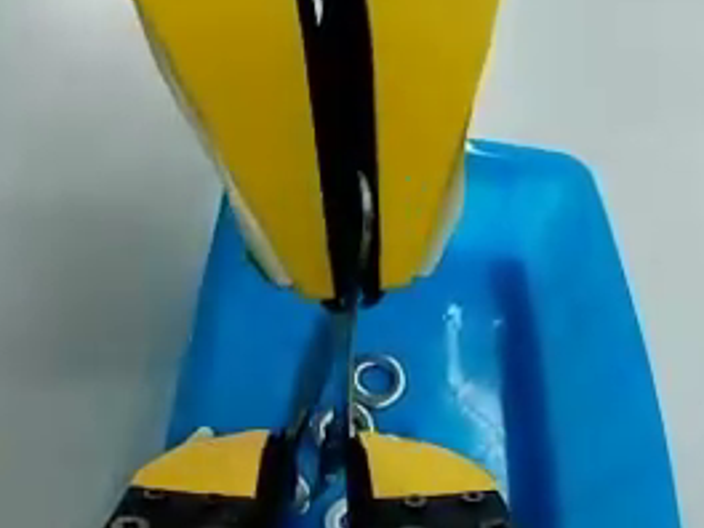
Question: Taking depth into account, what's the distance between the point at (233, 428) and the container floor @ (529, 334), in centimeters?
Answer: Somewhere around 10.8 cm.

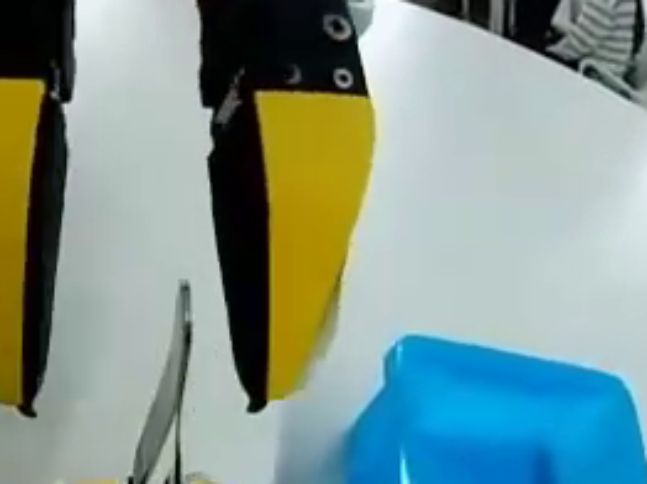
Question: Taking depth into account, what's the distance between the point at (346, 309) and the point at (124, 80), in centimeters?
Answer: Somewhere around 22.4 cm.

